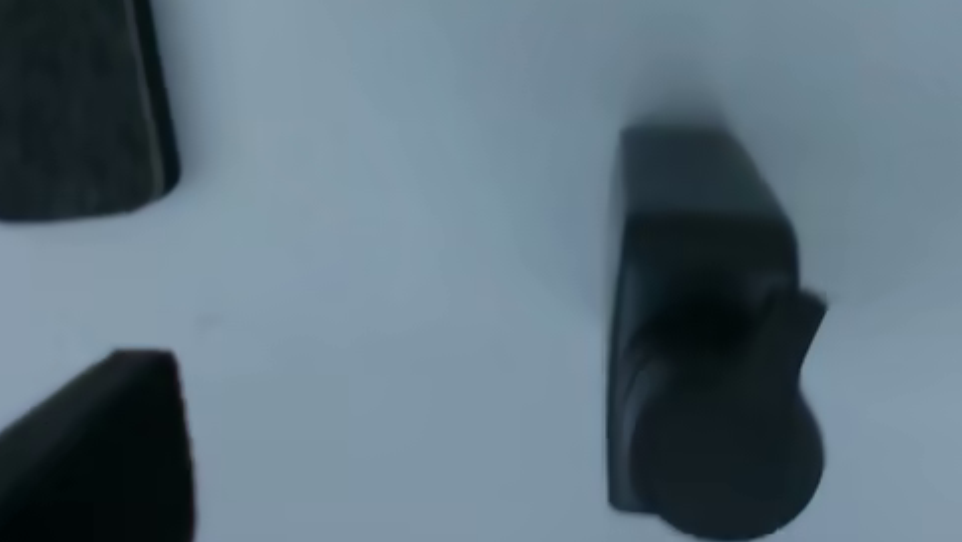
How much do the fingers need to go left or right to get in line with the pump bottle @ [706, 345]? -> Right by 1.4cm.
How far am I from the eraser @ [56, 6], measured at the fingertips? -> 23.7cm.
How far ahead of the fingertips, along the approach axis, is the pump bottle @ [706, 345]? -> 7.0cm.
